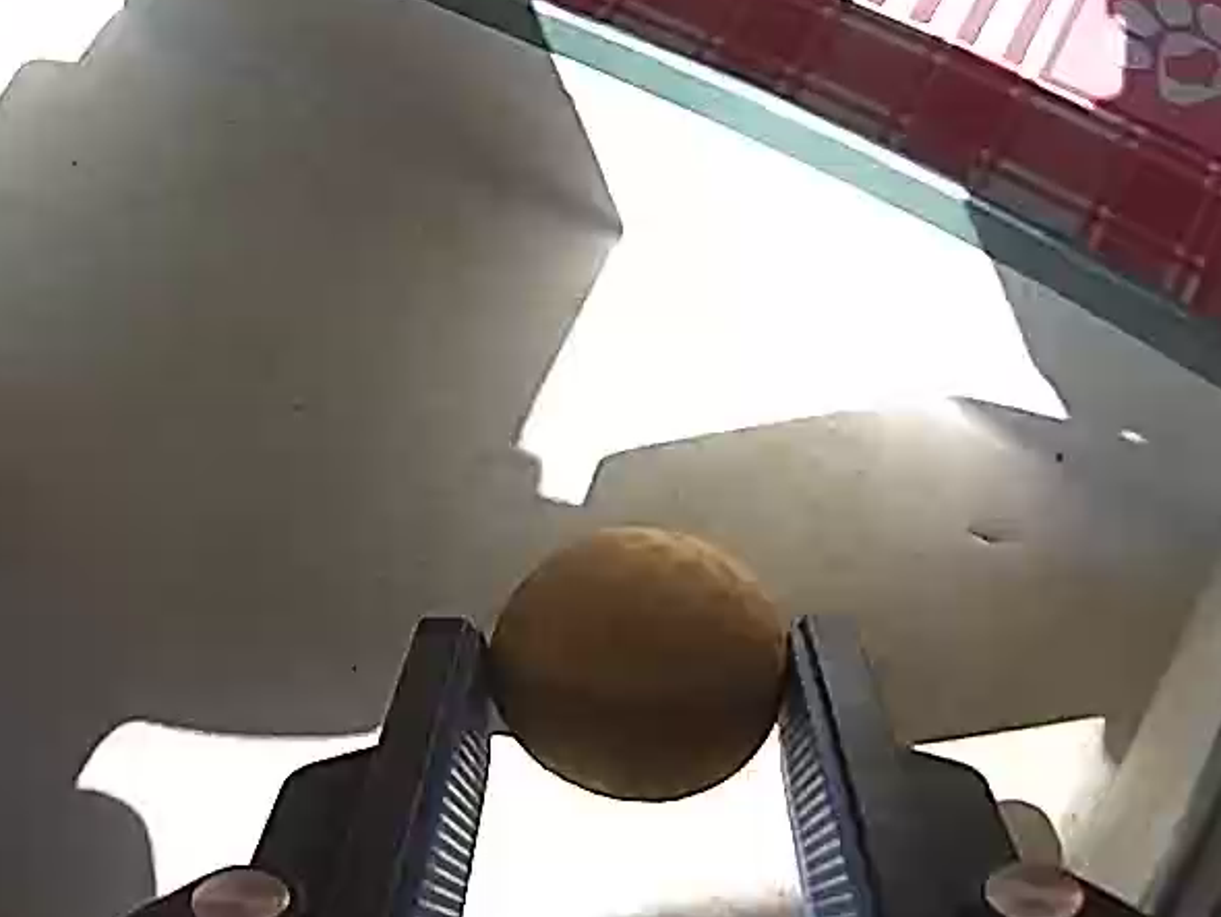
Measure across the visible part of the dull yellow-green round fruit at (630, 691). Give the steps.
Real span ≈ 2.5 cm
Opposite edges: (612, 796), (660, 529)
Span in the image = √((660 − 612)² + (796 − 529)²) = 271 px
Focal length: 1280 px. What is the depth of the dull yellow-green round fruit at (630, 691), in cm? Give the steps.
Distance = focal length × real span ÷ span in the image = 1280 × 2.5 ÷ 271 = 11.8 cm
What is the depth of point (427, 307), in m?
0.15
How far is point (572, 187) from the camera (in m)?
0.15
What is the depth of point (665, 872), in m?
0.12
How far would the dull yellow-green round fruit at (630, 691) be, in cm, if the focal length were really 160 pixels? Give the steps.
Distance = focal length × real span ÷ span in the image = 160 × 2.5 ÷ 271 = 1.5 cm
